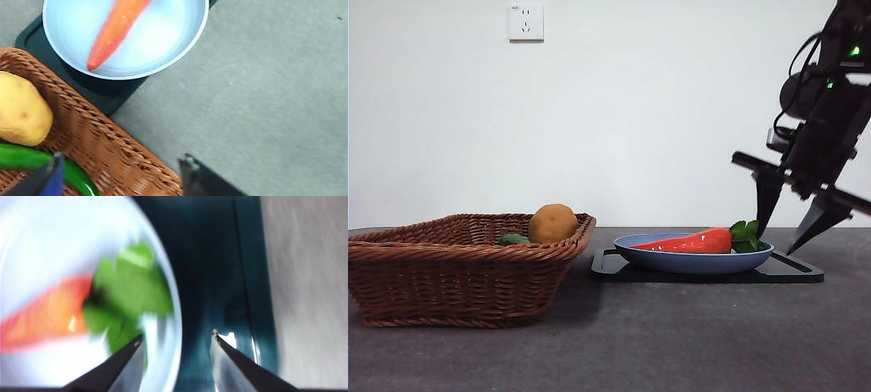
- Where does the potato @ <10, 108> sit laterally compared with the fingertips in centimeters? Tell me briefly.
- That's 11.0 centimeters to the left.
- how much further does the gripper need to advance to be level with the potato @ <10, 108>
Give it in centimeters. Tell me briefly.
- Something like 23.3 centimeters.
